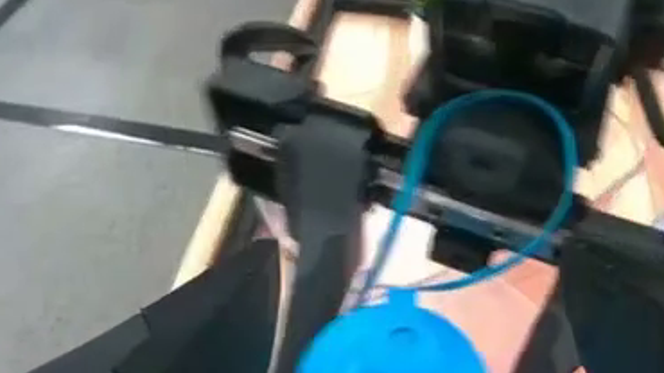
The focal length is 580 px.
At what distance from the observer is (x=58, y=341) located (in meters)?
1.325

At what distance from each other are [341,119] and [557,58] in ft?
0.218

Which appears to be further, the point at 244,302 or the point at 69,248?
the point at 69,248

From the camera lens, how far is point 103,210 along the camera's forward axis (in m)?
1.559

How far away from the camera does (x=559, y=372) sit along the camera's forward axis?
0.449 feet

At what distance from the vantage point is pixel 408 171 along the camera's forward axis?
0.571ft

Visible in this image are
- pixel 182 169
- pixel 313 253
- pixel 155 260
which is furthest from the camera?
pixel 182 169

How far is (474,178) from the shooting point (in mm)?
170

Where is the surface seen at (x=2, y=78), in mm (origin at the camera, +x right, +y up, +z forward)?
(-1042, 347, 1905)

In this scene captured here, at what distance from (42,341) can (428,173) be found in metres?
1.369

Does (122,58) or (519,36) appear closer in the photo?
(519,36)

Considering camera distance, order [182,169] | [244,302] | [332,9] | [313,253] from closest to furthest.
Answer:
[244,302] < [313,253] < [332,9] < [182,169]

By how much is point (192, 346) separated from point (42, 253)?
157.2 centimetres

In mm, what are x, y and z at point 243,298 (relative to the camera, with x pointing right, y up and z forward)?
(-12, -16, 84)

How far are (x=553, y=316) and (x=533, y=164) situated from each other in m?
0.043

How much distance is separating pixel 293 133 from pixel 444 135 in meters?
0.044

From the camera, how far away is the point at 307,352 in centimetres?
14.8

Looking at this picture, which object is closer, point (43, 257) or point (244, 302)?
point (244, 302)

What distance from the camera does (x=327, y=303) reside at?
0.153 metres

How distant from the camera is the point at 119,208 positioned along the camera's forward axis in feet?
5.129

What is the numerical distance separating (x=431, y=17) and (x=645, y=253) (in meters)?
0.079

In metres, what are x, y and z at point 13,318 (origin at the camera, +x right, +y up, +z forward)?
(-0.711, -0.295, 1.365)

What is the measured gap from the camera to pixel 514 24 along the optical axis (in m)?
0.133
